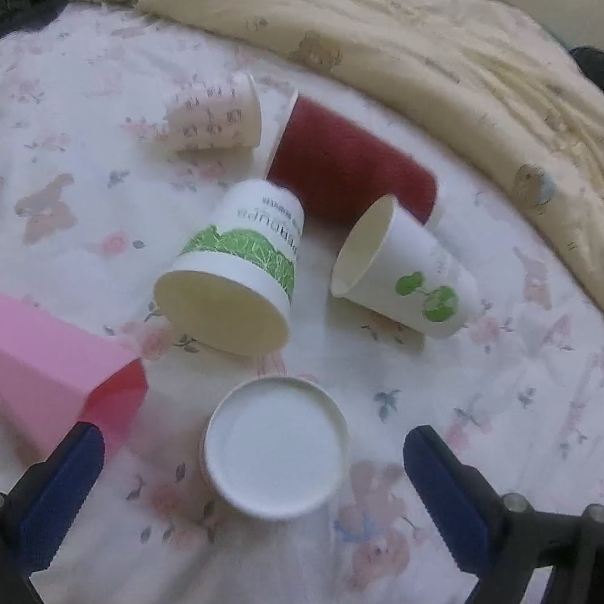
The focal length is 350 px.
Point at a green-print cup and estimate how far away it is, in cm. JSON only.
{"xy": [226, 290], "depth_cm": 15.5}
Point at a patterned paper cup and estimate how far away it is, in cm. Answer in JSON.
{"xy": [217, 114], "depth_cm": 23.4}
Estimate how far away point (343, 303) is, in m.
0.224
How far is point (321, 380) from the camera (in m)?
0.203
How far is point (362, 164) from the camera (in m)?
0.207
